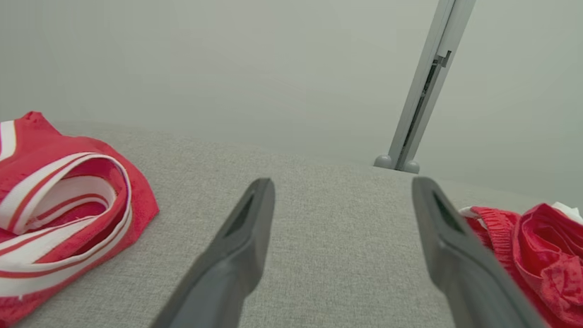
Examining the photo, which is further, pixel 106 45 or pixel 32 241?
pixel 106 45

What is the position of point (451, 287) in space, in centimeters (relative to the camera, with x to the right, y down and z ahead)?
(3.4, 2.7, 7.2)

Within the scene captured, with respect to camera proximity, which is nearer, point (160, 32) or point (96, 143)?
point (96, 143)

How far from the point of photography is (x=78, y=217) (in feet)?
0.847

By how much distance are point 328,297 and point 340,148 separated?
566 millimetres

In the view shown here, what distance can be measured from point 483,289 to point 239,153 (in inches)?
14.85

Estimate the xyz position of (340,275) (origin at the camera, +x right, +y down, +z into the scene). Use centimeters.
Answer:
(3.6, 8.2, 26.3)

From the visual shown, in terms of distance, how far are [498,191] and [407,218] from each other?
0.210 m

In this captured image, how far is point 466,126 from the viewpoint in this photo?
0.741m

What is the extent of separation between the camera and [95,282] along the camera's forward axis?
0.779 ft

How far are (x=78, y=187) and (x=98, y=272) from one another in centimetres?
5.7

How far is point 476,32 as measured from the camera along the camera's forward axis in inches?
25.06

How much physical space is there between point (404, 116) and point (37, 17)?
28.93 inches

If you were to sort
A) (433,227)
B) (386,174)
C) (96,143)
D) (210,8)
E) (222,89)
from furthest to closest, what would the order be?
1. (222,89)
2. (210,8)
3. (386,174)
4. (96,143)
5. (433,227)

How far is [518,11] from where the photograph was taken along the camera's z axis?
0.608 metres

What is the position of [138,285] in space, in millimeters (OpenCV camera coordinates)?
(-93, 75, 238)

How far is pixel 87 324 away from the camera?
0.701 ft

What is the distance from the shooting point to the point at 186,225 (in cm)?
29.1

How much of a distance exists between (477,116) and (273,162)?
54.1cm

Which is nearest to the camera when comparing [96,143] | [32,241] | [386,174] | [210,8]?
[32,241]

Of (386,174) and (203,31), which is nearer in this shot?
(386,174)

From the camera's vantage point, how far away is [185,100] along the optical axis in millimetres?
756

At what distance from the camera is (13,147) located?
0.305 m
